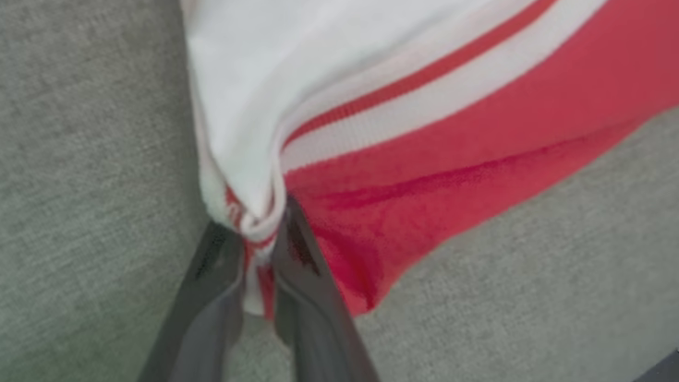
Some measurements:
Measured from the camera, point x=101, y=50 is 0.073 m away.
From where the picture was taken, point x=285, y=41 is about 0.084 m away.
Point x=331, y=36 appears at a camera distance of 0.088 m.
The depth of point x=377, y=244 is 0.104 m.
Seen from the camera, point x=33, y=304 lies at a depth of 0.076 m.
